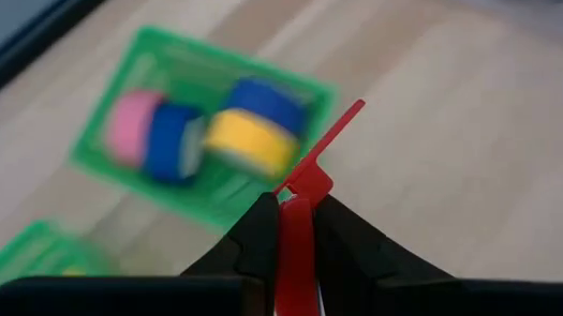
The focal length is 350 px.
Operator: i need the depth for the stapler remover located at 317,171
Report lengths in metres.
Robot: 0.105 m
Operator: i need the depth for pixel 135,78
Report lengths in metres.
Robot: 0.293 m
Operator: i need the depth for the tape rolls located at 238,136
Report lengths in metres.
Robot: 0.220 m
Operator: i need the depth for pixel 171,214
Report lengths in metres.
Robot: 0.270 m
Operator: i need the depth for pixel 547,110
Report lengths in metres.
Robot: 0.288 m
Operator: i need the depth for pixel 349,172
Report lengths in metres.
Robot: 0.277 m
